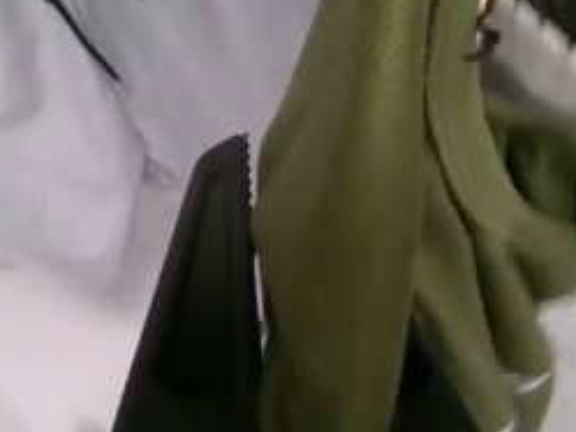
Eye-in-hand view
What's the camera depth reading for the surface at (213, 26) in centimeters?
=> Approx. 46.2 centimetres.
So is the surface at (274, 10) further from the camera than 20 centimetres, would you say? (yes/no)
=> Yes.
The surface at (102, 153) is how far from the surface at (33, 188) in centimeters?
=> Approx. 10.9 centimetres.
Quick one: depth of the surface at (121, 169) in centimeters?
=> Approx. 63.5 centimetres.
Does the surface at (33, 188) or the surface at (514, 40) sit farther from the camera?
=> The surface at (514, 40).
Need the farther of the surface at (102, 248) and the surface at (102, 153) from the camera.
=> The surface at (102, 248).
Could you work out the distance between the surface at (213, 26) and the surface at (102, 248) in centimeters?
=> Approx. 37.1 centimetres.
